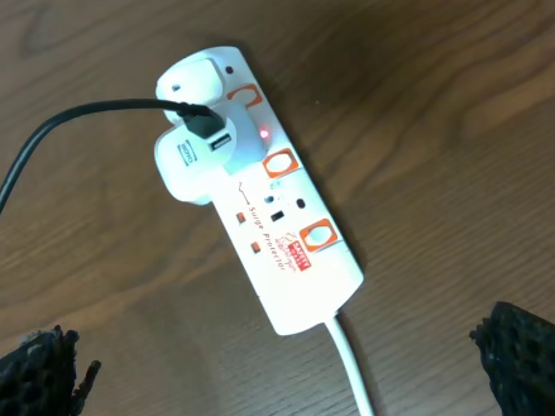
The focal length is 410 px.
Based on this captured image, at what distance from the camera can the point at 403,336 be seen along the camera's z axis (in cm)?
26.7

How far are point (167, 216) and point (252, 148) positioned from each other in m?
0.104

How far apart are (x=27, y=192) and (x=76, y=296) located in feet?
0.336

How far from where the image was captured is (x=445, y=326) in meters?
0.263

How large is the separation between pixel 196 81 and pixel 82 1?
0.165 m

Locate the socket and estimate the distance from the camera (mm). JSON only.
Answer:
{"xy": [286, 235], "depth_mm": 265}

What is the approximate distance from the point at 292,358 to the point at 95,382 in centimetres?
15.5

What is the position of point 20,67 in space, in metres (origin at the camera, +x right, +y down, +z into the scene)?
(-0.234, -0.128, 0.361)

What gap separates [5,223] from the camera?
13.51 inches

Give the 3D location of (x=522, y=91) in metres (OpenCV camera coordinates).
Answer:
(0.161, -0.077, 0.273)

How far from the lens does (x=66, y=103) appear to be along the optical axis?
34.5cm

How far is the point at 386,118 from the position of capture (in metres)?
0.288

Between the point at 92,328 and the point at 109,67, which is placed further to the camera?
the point at 109,67

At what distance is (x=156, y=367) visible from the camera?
299 mm

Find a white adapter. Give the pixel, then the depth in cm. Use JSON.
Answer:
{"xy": [185, 167], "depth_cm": 24.8}

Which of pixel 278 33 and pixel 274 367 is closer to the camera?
pixel 274 367

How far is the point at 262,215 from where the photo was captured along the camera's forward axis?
0.885 feet

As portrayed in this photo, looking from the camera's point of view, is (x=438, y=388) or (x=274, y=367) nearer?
(x=438, y=388)

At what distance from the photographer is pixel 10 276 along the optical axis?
336 mm
